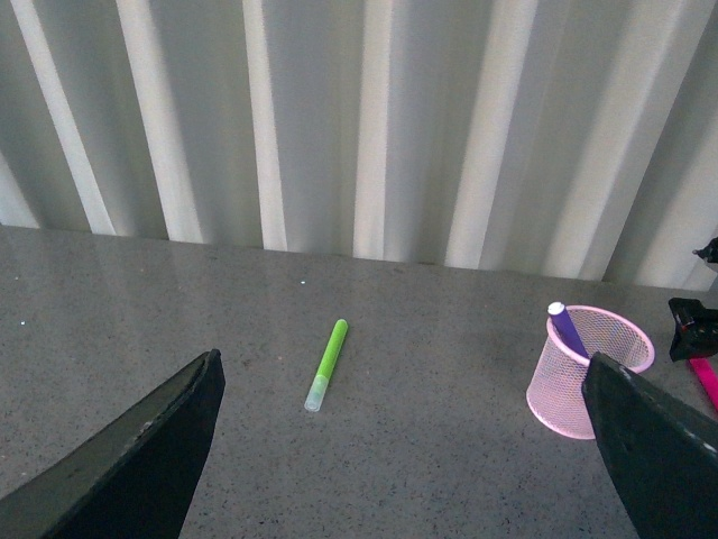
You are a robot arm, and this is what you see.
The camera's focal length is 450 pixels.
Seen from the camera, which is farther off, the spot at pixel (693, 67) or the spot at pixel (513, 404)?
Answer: spot at pixel (693, 67)
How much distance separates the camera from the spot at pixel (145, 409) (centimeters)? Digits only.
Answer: 7.7
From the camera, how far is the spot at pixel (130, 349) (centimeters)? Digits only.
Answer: 50.2
